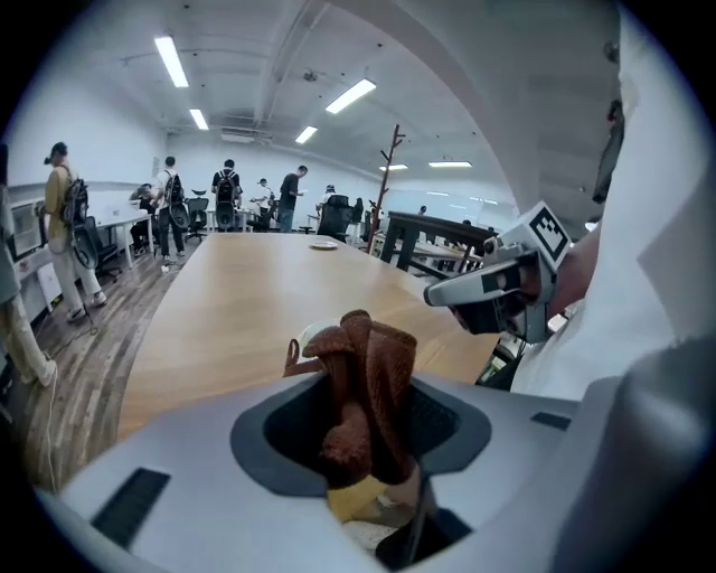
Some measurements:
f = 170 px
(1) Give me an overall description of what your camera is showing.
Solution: The fisheye view shows a bright, open office-like room with a long wooden table stretching away from the camera, and a textured brown item held at the gripper in the foreground. Another handheld device with a black-and-white square marker is on the right. Several people, some wearing backpacks, are standing or sitting around the room in the background.
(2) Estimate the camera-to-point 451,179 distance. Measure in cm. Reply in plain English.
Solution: That's 406cm.
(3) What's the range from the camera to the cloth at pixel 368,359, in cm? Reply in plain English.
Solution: It's roughly 9cm from the lens.
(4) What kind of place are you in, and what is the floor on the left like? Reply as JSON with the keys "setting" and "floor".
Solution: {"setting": "open office or workspace", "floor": "wood-look planks"}
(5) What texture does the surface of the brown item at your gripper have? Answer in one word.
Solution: Bumpy
